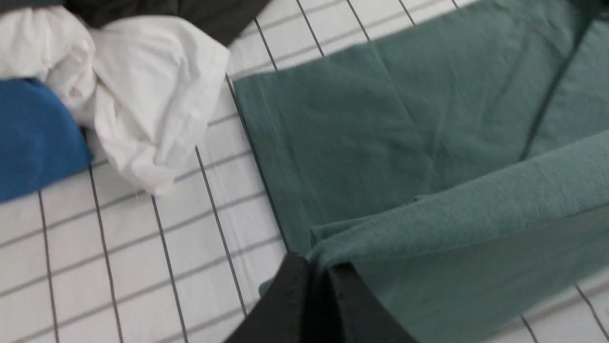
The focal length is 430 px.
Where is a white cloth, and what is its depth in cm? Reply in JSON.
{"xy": [159, 62], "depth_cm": 37.5}
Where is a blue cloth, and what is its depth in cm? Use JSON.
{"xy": [45, 153], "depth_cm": 36.8}
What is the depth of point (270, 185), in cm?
36.3
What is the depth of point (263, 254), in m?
0.341
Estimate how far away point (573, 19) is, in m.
0.406
